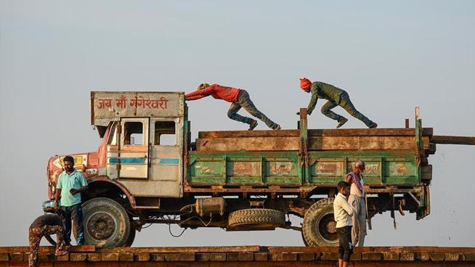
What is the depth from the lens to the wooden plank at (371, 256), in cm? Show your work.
Opposite edges: (361, 256), (382, 256)
Physical span parallel to the image plane ≈ 38.3 cm
Span in pixels = 382 − 361 = 21 px
Focal length ≈ 1150 px
Distance from the camera = focal length × physical span / span in pixels = 1150 × 38.3 / 21 = 2097.4 cm
